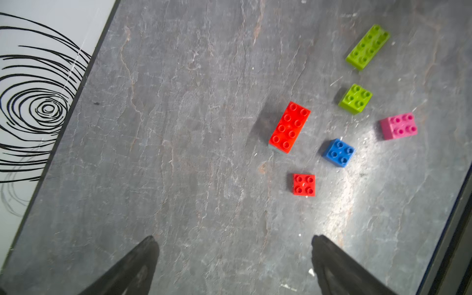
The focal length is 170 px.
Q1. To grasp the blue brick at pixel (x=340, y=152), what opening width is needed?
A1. 3.5cm

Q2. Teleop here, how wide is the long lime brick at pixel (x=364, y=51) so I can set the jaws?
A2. 3.1cm

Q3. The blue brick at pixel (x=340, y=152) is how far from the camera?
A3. 25.5cm

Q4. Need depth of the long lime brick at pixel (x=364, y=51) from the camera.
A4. 26.8cm

